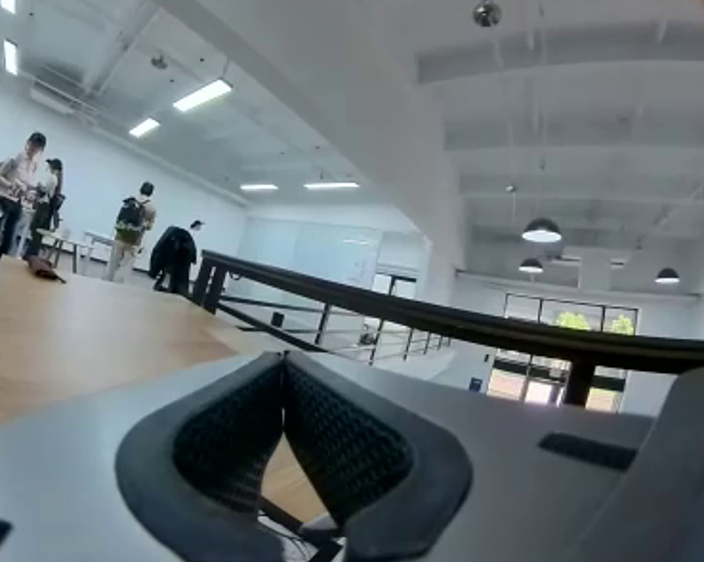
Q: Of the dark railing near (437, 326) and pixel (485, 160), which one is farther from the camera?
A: Pixel (485, 160)
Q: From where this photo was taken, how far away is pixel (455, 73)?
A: About 3.00m
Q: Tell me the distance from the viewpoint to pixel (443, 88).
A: About 3.47m
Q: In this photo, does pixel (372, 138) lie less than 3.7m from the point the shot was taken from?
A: Yes
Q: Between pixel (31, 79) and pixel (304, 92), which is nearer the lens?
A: Pixel (304, 92)
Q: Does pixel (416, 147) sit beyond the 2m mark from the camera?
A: Yes
